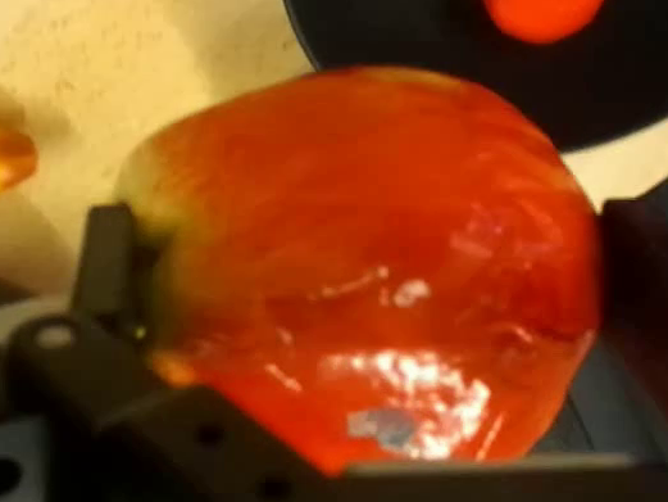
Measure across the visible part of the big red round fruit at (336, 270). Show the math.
True span ≈ 6.5 cm
Endpoints: (169, 283), (599, 251)
Span in the image = √((599 - 169)² + (283 - 251)²) = 431 px
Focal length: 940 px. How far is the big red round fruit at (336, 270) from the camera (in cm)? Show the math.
Distance from the camera = focal length × true span / span in the image = 940 × 6.5 / 431 = 14.2 cm
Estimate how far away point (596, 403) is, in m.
1.139
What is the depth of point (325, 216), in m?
0.132
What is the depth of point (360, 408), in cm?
13.2
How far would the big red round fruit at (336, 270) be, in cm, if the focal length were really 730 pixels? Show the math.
Distance from the camera = focal length × true span / span in the image = 730 × 6.5 / 431 = 11.0 cm
